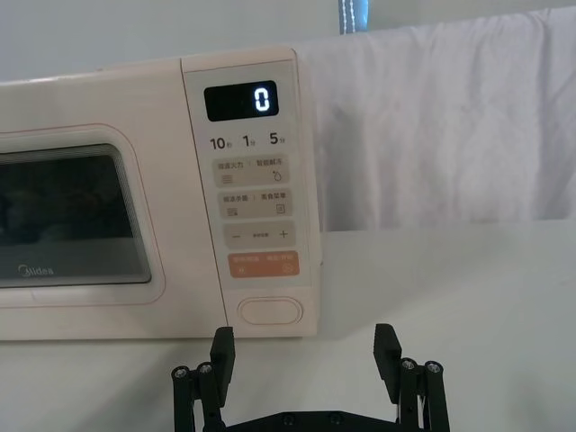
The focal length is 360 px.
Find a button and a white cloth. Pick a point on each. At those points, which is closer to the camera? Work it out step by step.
Button: at (269, 312), depth ≈ 31.3 cm
White cloth: at (432, 127), depth ≈ 59.1 cm
Depths: 31.3 < 59.1
Answer: button
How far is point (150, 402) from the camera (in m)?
0.281
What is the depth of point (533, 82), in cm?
54.9
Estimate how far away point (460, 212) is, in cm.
63.1
